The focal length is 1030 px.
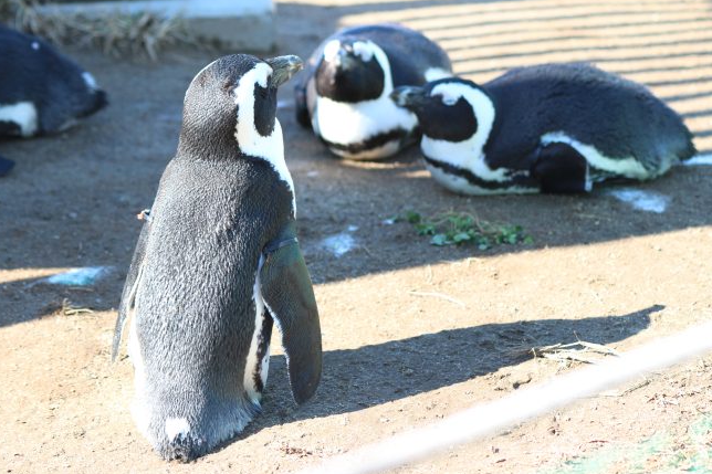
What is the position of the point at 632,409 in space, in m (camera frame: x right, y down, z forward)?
(0.74, 0.46, 2.76)

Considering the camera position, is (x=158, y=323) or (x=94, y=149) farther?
(x=94, y=149)

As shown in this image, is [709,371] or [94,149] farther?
[94,149]

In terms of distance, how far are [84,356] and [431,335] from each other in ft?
3.71

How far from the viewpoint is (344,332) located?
3445 mm

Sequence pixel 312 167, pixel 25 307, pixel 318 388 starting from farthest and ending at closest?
1. pixel 312 167
2. pixel 25 307
3. pixel 318 388

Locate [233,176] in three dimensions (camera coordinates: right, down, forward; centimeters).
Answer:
(-34, -17, 286)

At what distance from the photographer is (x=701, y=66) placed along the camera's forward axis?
20.5ft

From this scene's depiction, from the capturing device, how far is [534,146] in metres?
4.46

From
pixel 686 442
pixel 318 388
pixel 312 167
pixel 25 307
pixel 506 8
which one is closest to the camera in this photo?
pixel 686 442

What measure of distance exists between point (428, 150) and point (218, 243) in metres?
2.03

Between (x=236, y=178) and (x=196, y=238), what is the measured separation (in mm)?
200

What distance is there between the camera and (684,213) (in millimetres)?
4294

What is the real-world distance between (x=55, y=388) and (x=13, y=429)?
235 mm

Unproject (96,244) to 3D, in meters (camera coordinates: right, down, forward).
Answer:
(-1.07, 0.03, 4.25)

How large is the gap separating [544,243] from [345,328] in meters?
1.05

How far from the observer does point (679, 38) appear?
6.85 meters

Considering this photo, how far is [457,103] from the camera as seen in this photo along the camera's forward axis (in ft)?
14.8

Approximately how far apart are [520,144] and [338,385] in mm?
1807

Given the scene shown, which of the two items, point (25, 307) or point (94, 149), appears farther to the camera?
point (94, 149)

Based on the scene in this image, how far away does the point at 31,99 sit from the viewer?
5399 mm

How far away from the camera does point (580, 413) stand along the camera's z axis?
278 centimetres

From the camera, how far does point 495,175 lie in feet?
14.9
